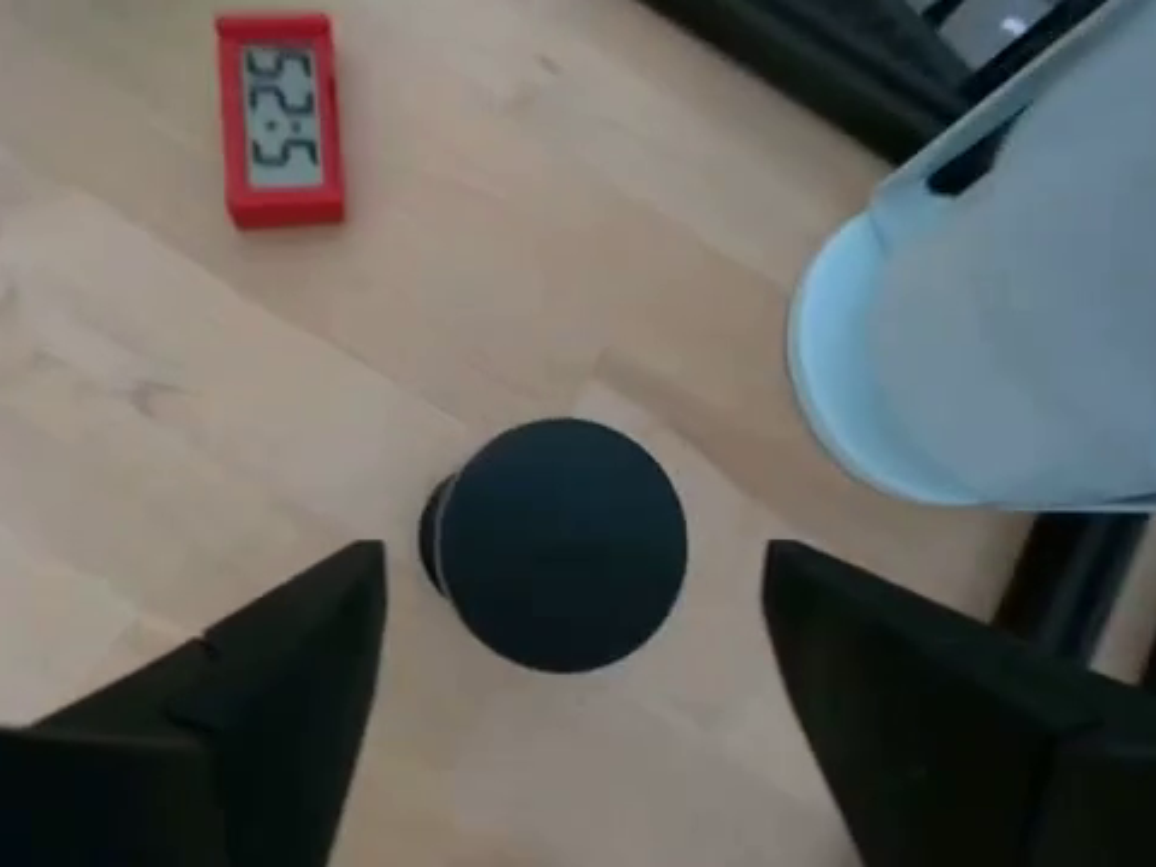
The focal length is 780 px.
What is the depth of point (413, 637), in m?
0.227
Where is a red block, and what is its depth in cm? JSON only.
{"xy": [278, 121], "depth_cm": 23.1}
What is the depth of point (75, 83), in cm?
23.8
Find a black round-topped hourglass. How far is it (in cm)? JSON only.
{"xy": [552, 543], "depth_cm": 13.2}
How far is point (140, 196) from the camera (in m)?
0.236
